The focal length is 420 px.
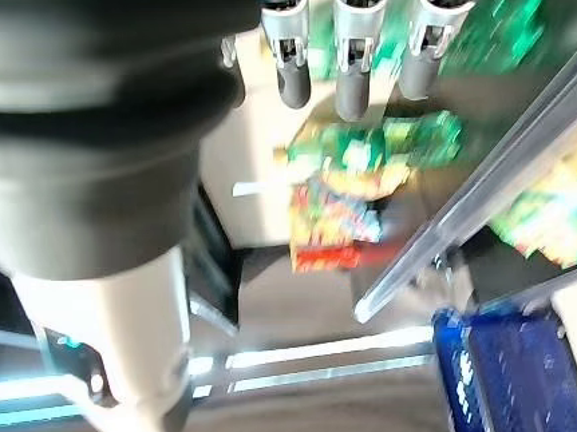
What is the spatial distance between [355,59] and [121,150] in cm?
12.6

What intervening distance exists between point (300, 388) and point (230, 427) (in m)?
0.227

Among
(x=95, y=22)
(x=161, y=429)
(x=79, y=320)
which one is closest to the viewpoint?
(x=95, y=22)

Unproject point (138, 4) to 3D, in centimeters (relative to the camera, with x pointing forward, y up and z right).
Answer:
(5.2, 2.6, -1.9)

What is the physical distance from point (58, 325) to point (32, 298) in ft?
0.033

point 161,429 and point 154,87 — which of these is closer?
point 154,87

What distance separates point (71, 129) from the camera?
0.060 meters

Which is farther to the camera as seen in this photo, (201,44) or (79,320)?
(79,320)

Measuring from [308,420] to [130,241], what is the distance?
1325mm

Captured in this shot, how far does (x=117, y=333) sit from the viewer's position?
100 mm

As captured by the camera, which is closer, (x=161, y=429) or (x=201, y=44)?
(x=201, y=44)

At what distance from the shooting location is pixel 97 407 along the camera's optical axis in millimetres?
123

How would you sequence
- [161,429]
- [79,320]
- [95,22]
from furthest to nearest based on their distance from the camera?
[161,429], [79,320], [95,22]

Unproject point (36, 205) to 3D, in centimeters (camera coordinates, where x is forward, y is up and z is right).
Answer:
(7.0, 0.2, -4.2)

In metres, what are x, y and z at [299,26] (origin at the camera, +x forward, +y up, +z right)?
(0.143, 0.065, 0.004)

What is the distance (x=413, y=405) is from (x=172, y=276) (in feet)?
4.485

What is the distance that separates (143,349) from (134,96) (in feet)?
0.230

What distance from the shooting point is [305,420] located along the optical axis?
126.3 cm

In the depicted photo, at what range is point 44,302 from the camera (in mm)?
91

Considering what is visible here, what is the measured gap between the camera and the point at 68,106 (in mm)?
60

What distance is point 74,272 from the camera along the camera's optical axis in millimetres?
84

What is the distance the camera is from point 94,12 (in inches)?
1.96

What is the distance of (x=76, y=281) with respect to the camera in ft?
0.280
